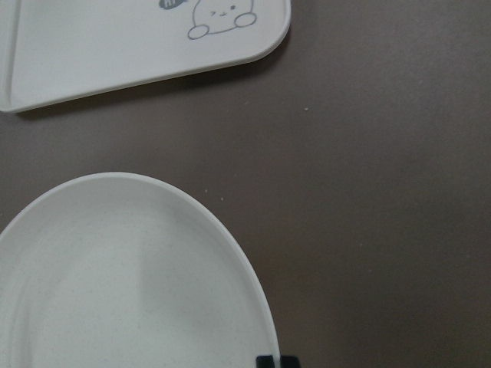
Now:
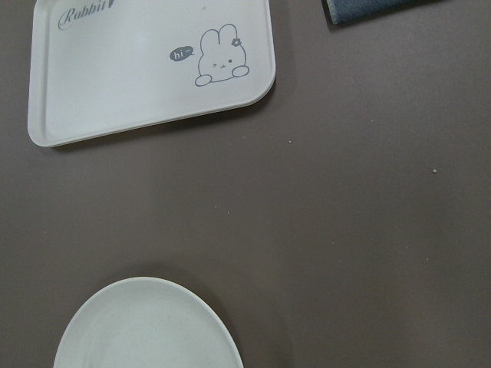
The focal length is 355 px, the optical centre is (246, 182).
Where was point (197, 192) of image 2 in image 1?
[184, 170]
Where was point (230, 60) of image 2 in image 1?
[233, 7]
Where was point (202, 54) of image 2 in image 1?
[198, 1]
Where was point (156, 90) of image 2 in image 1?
[141, 45]
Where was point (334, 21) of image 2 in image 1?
out of view
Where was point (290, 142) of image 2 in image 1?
[306, 108]
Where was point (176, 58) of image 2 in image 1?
[167, 6]
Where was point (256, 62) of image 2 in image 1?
[267, 8]
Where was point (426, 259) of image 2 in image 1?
out of view
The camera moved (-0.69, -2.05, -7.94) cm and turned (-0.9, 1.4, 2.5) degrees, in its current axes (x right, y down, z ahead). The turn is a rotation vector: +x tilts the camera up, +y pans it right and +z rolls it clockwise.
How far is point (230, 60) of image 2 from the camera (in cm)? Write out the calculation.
Match in image 1: (233, 7)
Lens distortion: small
With the camera's turn undone = (233, 7) rotated by (0.9, -1.4, -2.5) degrees = (216, 1)
Shift in y = 1 - 60 = -59 px
Pixels from centre = 1 - 182 = -181 px
Depth = (focal length * move down - pixels from centre * move ahead) / shift = (355 * (-2.05) - (-181) * (-7.94)) / (-59) = (-727.75 - 1437.14) / (-59) = -2164.89 / (-59) = 36.7 cm
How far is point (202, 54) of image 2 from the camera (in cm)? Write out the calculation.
Match in image 1: (198, 1)
Lens distortion: small
With the camera's turn undone = (198, 1) rotated by (0.9, -1.4, -2.5) degrees = (181, -4)
Shift in y = -4 - 54 = -58 px
Pixels from centre = -4 - 182 = -186 px
Depth = (focal length * move down - pixels from centre * move ahead) / shift = (355 * (-2.05) - (-186) * (-7.94)) / (-58) = (-727.75 - 1476.84) / (-58) = -2204.59 / (-58) = 38.0 cm
